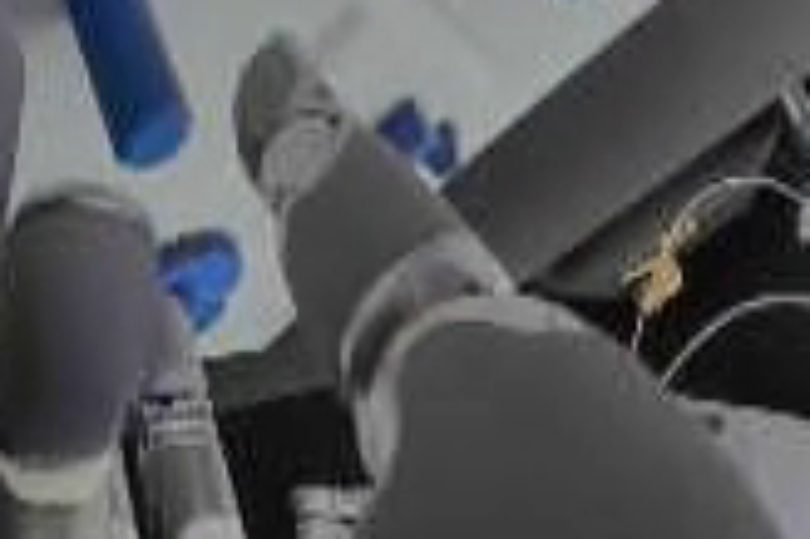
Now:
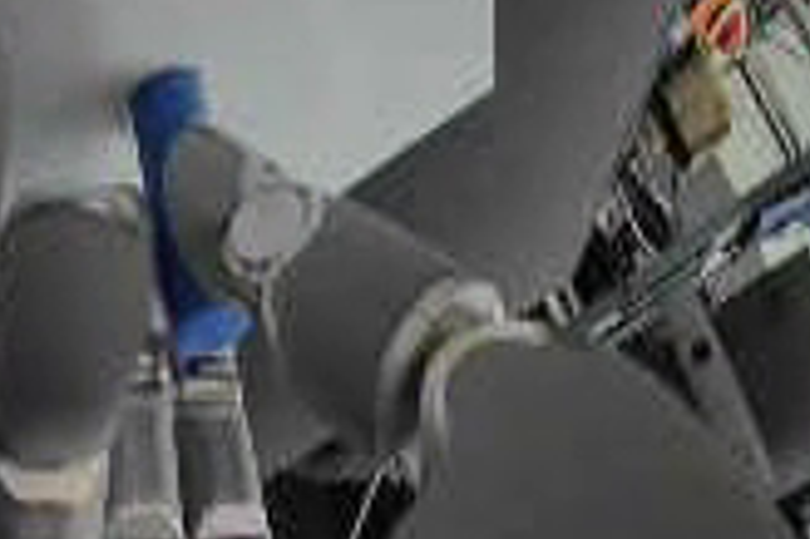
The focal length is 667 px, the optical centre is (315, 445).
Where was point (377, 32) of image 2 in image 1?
out of view
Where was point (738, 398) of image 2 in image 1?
out of view
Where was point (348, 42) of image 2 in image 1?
out of view
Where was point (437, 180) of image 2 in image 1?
out of view
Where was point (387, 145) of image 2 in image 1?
out of view
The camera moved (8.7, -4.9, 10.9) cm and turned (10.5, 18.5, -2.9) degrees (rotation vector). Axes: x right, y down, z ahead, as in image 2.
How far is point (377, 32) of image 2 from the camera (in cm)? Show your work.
In image 1: out of view, so can't triangulate
Depth by eye ≈ 15.9 cm
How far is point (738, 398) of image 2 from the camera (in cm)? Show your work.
In image 1: out of view, so can't triangulate
Depth by eye ≈ 99.9 cm
